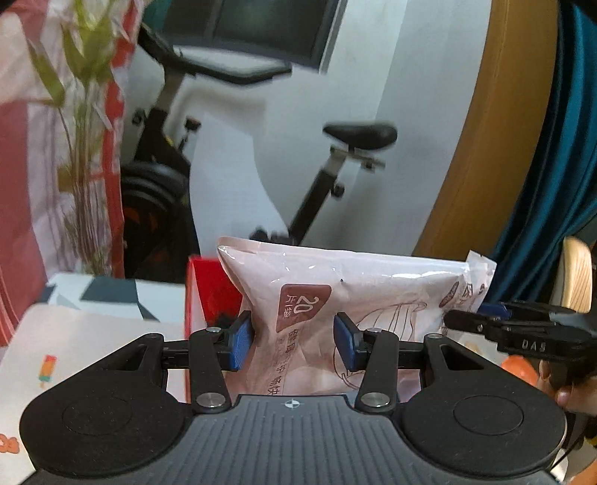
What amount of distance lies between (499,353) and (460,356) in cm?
63.3

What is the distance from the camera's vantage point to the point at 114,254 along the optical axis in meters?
0.677

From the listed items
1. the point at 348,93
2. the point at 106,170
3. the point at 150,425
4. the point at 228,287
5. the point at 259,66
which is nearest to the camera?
the point at 150,425

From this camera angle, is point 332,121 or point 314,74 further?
point 332,121

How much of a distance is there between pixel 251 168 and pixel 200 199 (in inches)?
11.06

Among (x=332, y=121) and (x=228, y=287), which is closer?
(x=228, y=287)

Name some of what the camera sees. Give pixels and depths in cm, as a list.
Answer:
- red cardboard box (209, 295): 36.7 cm
- white plastic mask packet (354, 284): 15.2 cm

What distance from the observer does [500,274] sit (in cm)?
79.7

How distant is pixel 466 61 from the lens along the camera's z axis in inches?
22.02

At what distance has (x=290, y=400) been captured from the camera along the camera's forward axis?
6.1cm

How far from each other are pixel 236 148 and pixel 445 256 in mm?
786

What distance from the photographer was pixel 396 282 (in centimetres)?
16.8

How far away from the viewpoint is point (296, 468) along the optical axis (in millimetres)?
40

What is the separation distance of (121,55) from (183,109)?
0.505 m

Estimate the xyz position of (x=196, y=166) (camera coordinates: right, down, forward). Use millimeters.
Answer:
(-290, -256, 782)

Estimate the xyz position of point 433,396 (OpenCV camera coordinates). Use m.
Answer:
(0.035, 0.036, 0.057)

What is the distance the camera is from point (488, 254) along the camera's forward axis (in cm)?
81.1

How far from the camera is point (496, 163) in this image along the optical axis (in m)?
0.613
